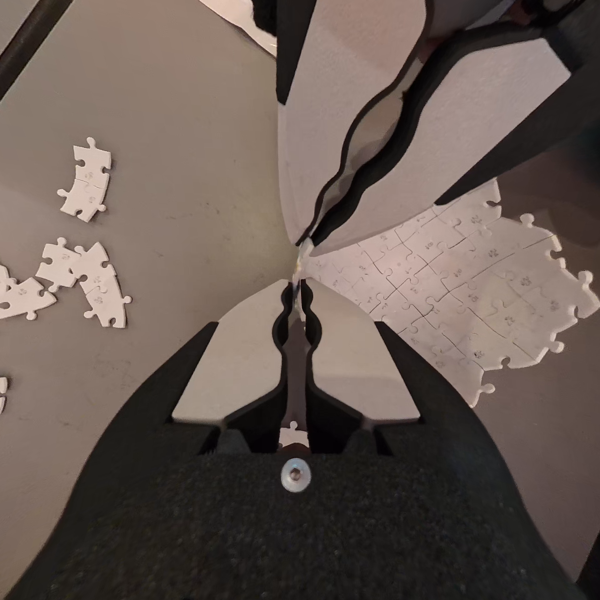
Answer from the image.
Question: How far is point 78,513 from me, looking through this camera? A rough figure will do. Tell me briefly.
Answer: 2 in or so.

Question: How much farther away does point 50,309 sit than point 594,83? A rough figure will do. Tell me briefly.
Answer: Something like 5 in.

Question: i need the depth for point 144,92
A rough figure will do. Tell me briefly.
Answer: 8 in, roughly.

Question: Which is further into the scene, point 156,291 or point 314,180? Answer in a sentence.
Answer: That would be point 156,291.

Question: In this picture, how far from the camera is point 260,175? A rough figure will do. Tell me briefly.
Answer: 8 in or so.

Question: Point 50,309 is how far from point 78,513? A rough figure will do. Tell me briefly.
Answer: Roughly 8 in.

Question: Point 314,180 from point 144,92, distance? A rough figure will do. Answer in a sentence.
Answer: I get 9 in.

